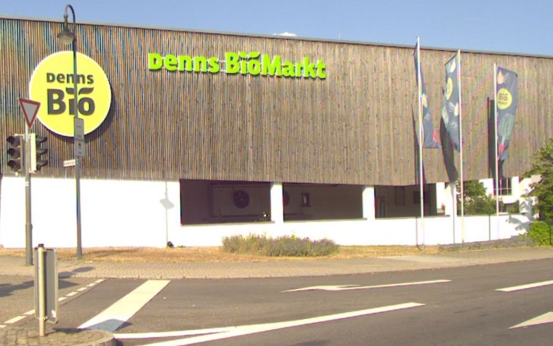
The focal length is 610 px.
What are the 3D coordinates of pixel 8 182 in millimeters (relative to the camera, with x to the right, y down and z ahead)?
(-9491, 269, 20336)

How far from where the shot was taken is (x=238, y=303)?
9.74 m

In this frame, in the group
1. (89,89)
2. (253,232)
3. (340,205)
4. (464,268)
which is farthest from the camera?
(340,205)

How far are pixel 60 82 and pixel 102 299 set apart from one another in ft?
44.2

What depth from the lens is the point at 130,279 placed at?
1253 centimetres

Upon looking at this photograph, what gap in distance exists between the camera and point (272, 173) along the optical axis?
998 inches

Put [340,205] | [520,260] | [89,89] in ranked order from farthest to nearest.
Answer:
[340,205] > [89,89] > [520,260]

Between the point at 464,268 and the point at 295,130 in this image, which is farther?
the point at 295,130

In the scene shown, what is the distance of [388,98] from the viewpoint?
28.3 metres

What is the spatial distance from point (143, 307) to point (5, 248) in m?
12.8

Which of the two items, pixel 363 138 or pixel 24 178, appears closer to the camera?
pixel 24 178

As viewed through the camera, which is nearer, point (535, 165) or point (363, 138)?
point (363, 138)

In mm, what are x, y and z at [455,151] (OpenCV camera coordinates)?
(7986, -887, 29955)

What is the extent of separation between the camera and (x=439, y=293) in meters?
11.6

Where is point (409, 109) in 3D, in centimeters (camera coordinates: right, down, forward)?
(571, -266, 2879)

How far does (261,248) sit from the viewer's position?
19.9 metres

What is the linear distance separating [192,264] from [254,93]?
36.8 ft

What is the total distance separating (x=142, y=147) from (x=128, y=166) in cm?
90

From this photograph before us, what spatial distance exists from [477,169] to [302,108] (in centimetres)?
948

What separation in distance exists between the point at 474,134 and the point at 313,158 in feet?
28.1

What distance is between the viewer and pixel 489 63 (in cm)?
3112

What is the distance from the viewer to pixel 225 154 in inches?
958

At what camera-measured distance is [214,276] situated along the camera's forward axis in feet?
44.3
